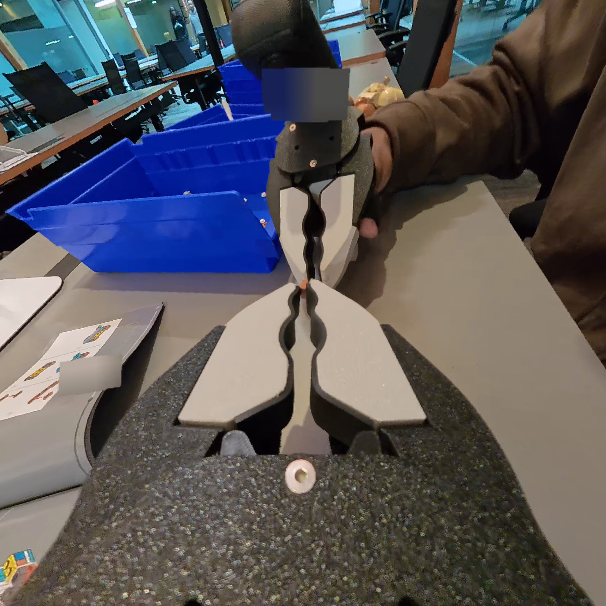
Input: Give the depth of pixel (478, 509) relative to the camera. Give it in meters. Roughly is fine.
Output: Around 0.05 m
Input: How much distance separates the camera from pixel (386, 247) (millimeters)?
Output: Around 283 mm
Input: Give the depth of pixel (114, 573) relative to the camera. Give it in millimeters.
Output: Around 39 mm
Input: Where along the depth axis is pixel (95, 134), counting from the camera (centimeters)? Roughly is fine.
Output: Around 187 cm
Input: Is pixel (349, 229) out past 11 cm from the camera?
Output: Yep
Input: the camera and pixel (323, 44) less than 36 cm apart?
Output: Yep
